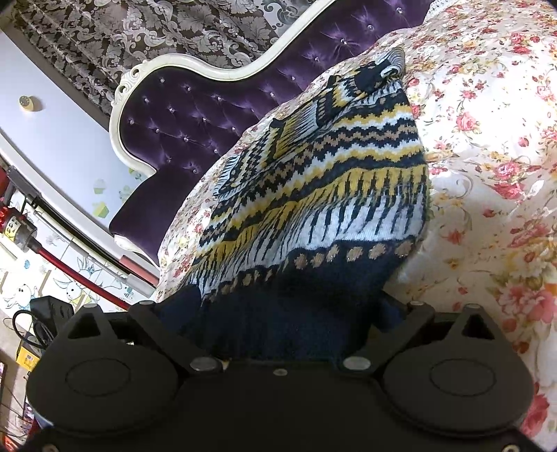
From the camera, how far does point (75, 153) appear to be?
0.773 meters

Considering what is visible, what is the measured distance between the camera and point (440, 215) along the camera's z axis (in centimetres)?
14.8

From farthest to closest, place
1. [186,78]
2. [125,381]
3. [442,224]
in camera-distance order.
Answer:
1. [186,78]
2. [442,224]
3. [125,381]

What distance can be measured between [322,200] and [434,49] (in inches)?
11.92

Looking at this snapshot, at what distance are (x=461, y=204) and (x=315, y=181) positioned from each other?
0.143m

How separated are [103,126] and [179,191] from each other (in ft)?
1.721

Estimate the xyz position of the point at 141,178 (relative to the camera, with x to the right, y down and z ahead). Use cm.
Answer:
(-58.2, -21.0, 95.9)

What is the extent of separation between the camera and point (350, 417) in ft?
0.132

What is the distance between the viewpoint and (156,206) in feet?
2.591

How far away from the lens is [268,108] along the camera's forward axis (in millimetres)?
745

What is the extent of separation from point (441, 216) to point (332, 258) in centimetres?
7.8

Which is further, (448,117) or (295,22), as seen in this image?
(295,22)

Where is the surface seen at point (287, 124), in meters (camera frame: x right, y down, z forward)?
(0.008, -0.185, 0.438)

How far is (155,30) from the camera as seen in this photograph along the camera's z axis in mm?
646

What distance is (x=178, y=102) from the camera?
2.537ft

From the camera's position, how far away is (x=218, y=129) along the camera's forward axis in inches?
32.35

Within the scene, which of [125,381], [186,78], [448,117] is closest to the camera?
[125,381]

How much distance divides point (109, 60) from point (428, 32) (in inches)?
42.13

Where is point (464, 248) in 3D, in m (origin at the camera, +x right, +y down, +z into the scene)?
(0.103, 0.011, 0.121)

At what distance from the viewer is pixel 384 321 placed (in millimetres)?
101

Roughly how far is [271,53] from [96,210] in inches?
33.02

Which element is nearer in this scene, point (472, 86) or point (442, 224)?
point (442, 224)

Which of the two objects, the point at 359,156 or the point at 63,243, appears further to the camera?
the point at 63,243
